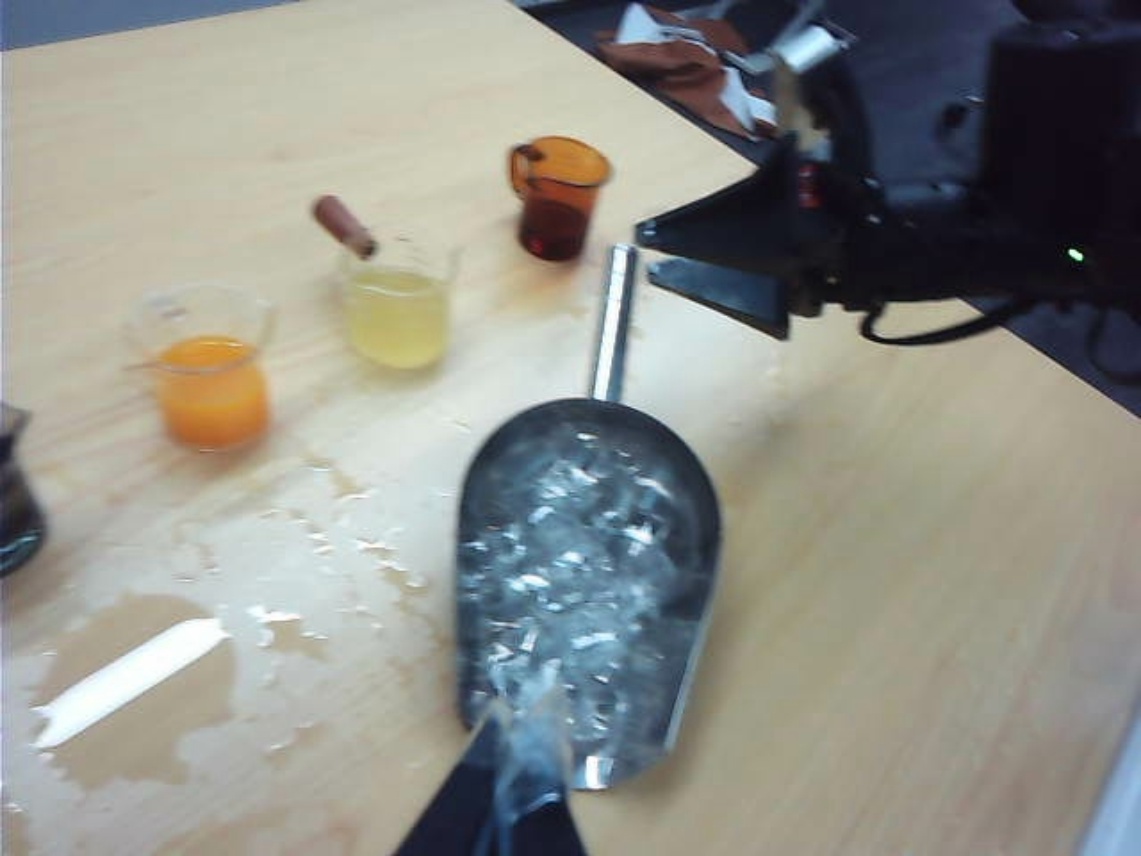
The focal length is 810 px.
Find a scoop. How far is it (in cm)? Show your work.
Pixel: (589, 548)
Endpoints: (460, 507), (719, 524)
Span in pixels = sqrt((719 - 460)^2 + (524 - 507)^2) = 260 px
Real span ≈ 12.0 cm
Distance from the camera = focal length * real span / span in pixels = 810 * 12.0 / 260 = 37.4 cm
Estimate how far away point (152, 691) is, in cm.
32.1
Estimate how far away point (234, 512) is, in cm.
37.9
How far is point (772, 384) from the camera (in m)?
0.523
